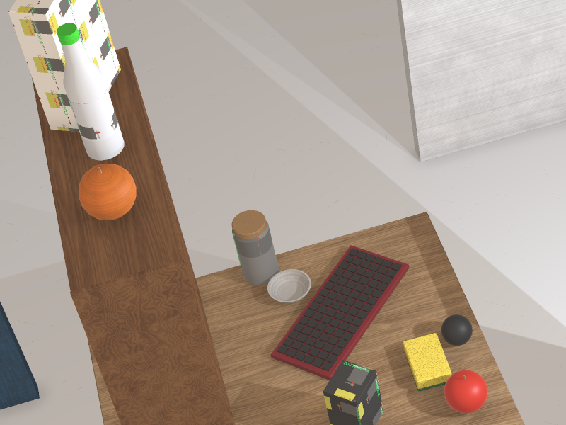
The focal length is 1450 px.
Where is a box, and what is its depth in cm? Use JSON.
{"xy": [353, 396], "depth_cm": 244.7}
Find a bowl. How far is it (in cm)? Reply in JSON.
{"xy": [289, 286], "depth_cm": 279.9}
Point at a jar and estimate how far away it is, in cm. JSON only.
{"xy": [255, 247], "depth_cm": 273.7}
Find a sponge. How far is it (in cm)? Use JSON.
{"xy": [426, 361], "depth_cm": 258.6}
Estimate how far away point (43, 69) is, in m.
2.190
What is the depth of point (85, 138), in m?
2.192
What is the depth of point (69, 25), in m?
2.080
